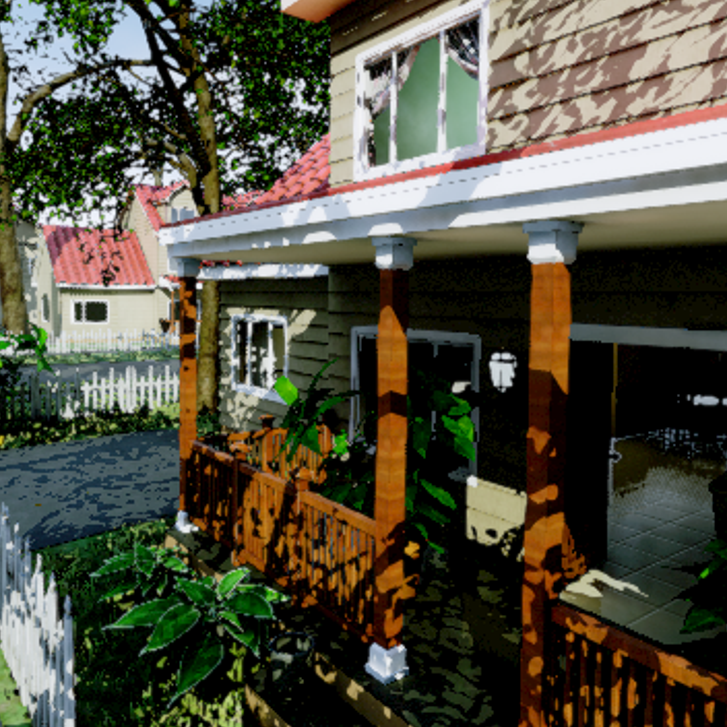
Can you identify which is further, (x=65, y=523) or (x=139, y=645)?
(x=65, y=523)

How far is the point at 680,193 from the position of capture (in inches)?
95.4

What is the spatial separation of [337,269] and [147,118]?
26.8ft

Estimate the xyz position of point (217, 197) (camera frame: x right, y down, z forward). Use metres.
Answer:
(-3.26, -3.80, 14.88)

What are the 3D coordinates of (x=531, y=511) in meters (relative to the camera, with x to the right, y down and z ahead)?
(0.83, 0.71, 3.25)

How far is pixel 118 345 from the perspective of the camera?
112 feet

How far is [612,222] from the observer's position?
302cm

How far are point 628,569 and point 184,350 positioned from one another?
471cm

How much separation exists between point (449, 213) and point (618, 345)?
903cm

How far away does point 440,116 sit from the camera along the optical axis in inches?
245

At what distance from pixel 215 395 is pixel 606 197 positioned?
13167mm

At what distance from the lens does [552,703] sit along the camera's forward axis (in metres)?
3.28

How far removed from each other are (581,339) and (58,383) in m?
12.6

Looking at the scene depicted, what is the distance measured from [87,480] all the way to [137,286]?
30007 millimetres

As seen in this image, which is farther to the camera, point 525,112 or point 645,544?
point 645,544

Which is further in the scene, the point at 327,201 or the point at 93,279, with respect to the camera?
the point at 93,279

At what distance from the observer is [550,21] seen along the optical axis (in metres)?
5.14

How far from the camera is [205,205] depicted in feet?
48.6

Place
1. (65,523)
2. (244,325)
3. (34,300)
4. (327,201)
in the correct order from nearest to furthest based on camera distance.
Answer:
1. (327,201)
2. (65,523)
3. (244,325)
4. (34,300)

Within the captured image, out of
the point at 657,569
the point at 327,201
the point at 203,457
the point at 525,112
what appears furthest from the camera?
the point at 203,457

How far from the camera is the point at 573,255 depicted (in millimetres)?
3101

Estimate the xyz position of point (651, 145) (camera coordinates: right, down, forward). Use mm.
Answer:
(1096, -833, 2437)

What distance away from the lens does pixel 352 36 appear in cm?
726
